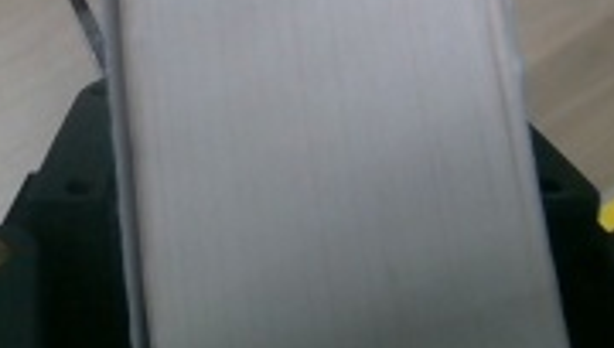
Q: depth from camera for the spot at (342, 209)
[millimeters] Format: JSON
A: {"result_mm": 71}
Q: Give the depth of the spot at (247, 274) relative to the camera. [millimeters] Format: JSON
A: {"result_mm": 70}
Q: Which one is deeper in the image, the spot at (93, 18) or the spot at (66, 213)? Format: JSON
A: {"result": "spot at (93, 18)"}
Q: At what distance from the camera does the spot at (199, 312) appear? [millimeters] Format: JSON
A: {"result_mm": 69}
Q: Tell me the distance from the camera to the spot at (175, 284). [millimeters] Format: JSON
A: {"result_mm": 69}
